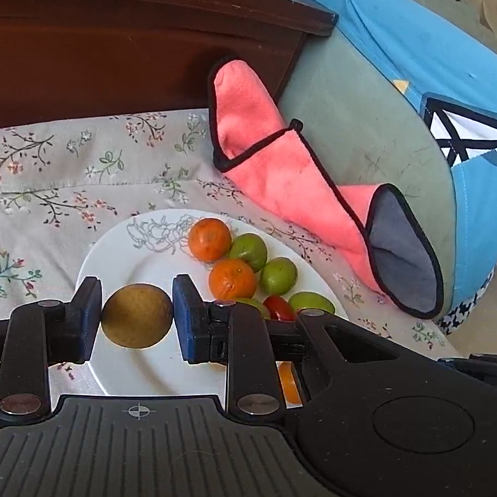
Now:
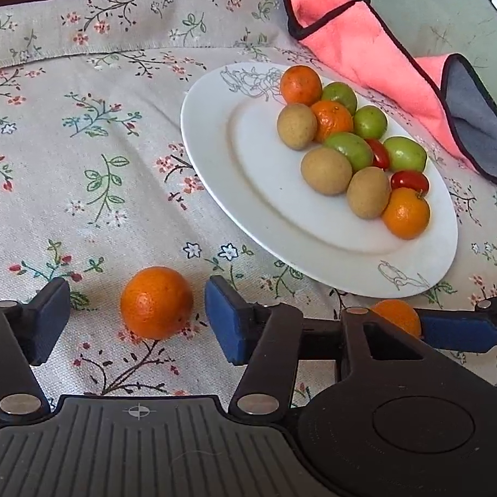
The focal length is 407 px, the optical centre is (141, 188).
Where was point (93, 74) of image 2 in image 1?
[2, 219]
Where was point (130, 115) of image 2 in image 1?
[31, 273]
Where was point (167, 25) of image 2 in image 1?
[83, 163]
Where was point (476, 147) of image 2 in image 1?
[400, 278]
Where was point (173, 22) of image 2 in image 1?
[90, 160]
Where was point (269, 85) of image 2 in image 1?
[178, 236]
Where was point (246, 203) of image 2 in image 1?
[129, 380]
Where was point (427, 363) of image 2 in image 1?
on the gripper
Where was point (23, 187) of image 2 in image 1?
out of view
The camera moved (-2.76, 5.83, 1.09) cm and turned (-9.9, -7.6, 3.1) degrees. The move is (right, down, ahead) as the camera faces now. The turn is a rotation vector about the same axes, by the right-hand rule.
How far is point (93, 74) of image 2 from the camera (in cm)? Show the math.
In image 1: (2, 219)
Lens distortion: too large to triangulate
Estimated depth ≈ 28.2 cm
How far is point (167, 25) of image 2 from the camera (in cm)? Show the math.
In image 1: (83, 163)
Lens distortion: too large to triangulate
Estimated depth ≈ 31.9 cm
